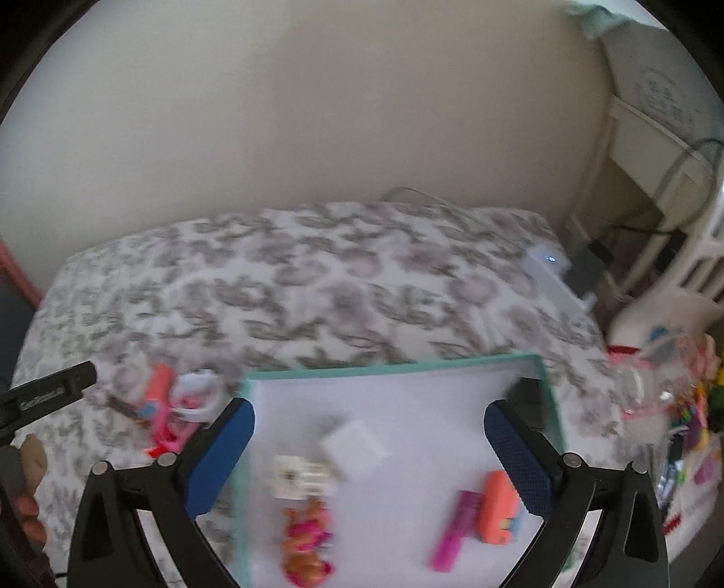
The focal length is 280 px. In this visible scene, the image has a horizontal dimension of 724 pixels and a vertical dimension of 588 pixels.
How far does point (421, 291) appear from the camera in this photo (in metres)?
0.326

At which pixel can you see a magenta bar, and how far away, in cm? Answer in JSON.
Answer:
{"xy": [455, 529], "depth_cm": 17.8}

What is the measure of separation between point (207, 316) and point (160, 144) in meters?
0.367

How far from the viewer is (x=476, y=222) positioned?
0.399 meters

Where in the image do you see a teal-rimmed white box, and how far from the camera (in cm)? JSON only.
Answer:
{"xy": [389, 369], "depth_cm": 24.9}

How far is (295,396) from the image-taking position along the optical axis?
0.260 metres

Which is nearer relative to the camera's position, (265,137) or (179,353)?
(179,353)

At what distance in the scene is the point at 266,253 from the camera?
37.4 centimetres

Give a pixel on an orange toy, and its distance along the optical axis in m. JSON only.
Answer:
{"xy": [498, 507], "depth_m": 0.174}

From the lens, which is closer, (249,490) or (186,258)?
(249,490)

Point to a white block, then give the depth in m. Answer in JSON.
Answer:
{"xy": [355, 448], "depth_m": 0.208}

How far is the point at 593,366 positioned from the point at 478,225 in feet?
0.887

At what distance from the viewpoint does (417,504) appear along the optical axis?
201 mm

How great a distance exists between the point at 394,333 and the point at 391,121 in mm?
322

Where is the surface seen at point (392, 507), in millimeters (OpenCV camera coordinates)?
(22, 163, 201)

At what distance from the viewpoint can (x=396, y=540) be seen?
183 millimetres

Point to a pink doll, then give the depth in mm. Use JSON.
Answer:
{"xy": [308, 545], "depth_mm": 159}

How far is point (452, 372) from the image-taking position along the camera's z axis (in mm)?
260

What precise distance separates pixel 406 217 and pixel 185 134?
42.2 centimetres

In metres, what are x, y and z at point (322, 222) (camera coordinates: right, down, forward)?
(-0.067, -0.146, 0.404)

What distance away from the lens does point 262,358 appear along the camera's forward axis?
275mm

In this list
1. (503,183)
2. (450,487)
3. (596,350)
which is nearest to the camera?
(450,487)
